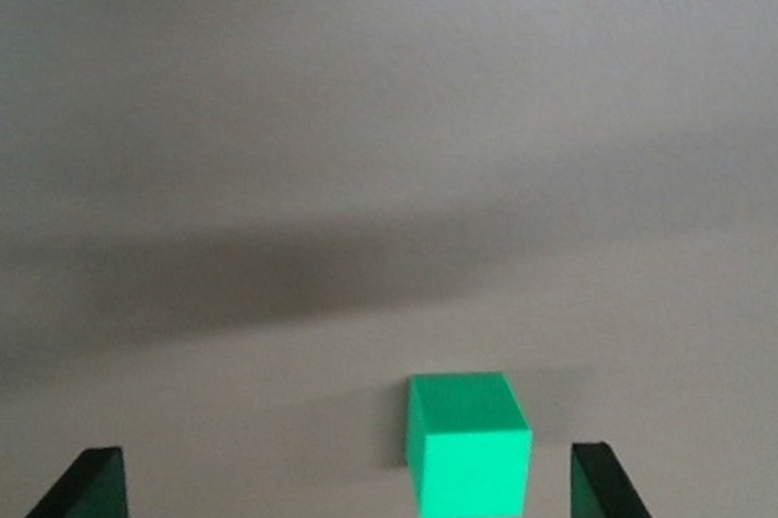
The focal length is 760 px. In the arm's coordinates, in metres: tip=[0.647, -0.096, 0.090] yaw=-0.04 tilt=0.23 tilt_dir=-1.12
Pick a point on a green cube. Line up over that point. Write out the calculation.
Green cube: pixel (470, 436)
Where the gripper would land: (332, 273)
Gap right in the picture ≈ 0.041 m
Gap up in the picture ≈ -0.044 m
Picture right, in the arm's axes = (cos(yaw), sin(yaw)) = (cos(-0.04), sin(-0.04)) = (0.999, -0.040)
Picture up, in the arm's axes = (-sin(yaw), cos(yaw)) = (0.040, 0.999)
Move = gap right × picture right + gap up × picture up = 0.041 × (0.999, -0.040) + (-0.044) × (0.040, 0.999) = (0.039, -0.046) m
Goal = tip + move = (0.647, -0.096) + (0.039, -0.046) = (0.686, -0.142) m
Distance to move = √(0.039² + (-0.046)²) = 0.060 m
Already lined up (within 0.02 m)? 0.060 ≥ 0.02, so no
